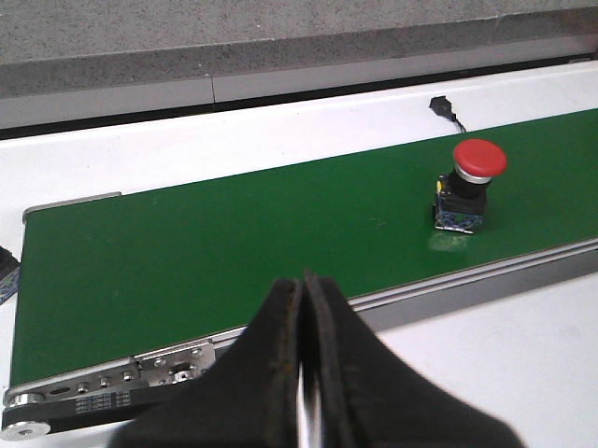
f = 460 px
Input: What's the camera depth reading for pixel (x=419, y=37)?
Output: It's 0.580 metres away.
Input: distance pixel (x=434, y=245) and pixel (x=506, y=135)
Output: It's about 0.176 metres.
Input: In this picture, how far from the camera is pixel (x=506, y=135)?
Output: 0.481 metres, roughly.
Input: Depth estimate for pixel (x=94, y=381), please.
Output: The camera is 0.304 metres from pixel (x=94, y=381).
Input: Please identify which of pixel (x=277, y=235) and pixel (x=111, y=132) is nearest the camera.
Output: Pixel (x=277, y=235) is in front.
